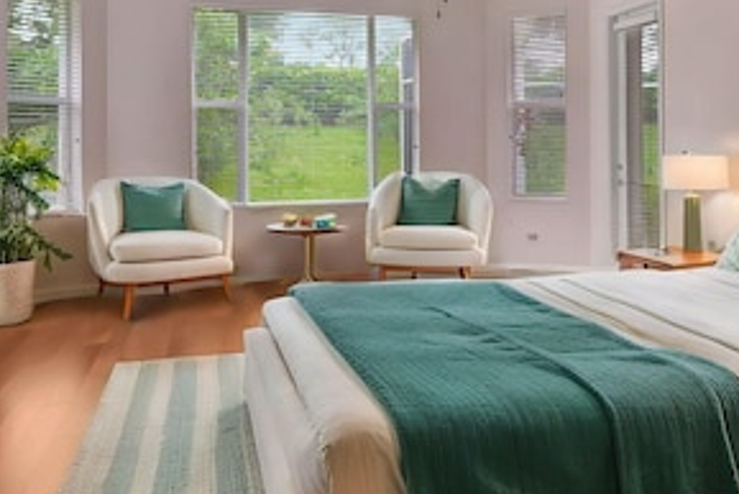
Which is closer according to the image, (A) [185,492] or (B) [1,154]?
(A) [185,492]

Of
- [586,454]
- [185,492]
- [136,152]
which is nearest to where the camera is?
[586,454]

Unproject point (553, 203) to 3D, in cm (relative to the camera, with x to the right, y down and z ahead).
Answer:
(155, -37, 648)

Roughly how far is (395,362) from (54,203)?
14.8ft

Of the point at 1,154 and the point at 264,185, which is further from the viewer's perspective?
the point at 264,185

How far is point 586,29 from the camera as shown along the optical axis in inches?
241

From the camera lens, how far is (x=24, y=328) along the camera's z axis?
5.17 m

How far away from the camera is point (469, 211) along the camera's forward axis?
5.91 meters

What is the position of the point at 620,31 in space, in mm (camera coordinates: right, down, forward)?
(1924, -1647, 5736)

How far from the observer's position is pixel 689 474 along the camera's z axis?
1903 millimetres

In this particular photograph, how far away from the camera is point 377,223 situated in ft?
19.2

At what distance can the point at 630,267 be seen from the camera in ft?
15.0

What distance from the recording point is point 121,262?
17.6 ft

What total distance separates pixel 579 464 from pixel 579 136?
4794 millimetres

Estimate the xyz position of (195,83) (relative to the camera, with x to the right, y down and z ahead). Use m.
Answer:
(-1.35, -1.31, 6.35)

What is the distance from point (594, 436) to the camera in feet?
6.11

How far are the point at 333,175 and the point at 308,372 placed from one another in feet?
14.7

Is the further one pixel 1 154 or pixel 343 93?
pixel 343 93

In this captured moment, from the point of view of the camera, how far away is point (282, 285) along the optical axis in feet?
21.1

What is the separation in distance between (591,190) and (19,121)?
4241mm

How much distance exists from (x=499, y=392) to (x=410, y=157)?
497 cm

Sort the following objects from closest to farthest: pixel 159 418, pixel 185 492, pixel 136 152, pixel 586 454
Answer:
1. pixel 586 454
2. pixel 185 492
3. pixel 159 418
4. pixel 136 152

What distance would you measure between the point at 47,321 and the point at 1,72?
1712 millimetres
